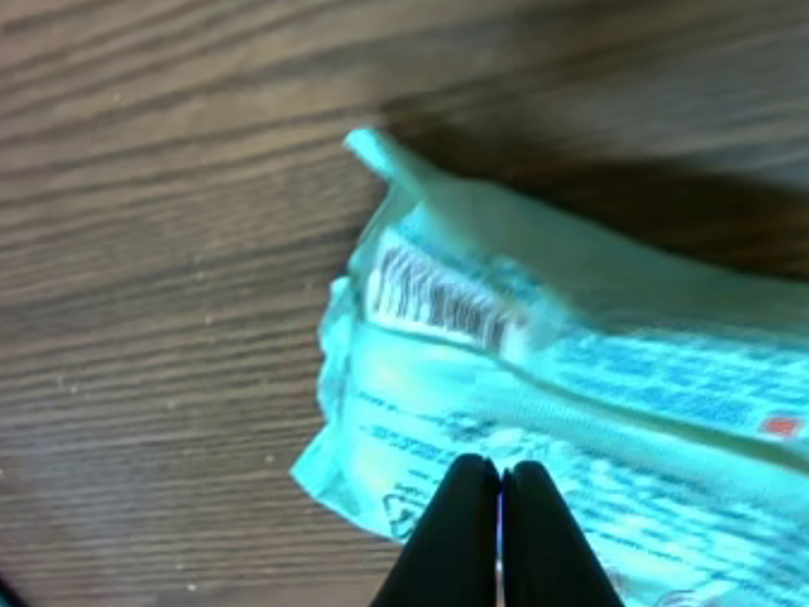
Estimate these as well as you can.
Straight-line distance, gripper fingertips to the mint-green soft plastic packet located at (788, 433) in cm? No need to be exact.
6 cm.
